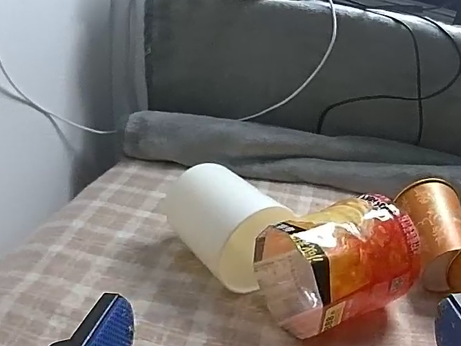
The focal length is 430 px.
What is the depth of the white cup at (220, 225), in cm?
32.0
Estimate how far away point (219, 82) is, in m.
0.50
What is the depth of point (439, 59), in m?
0.45
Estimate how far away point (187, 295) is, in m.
0.31
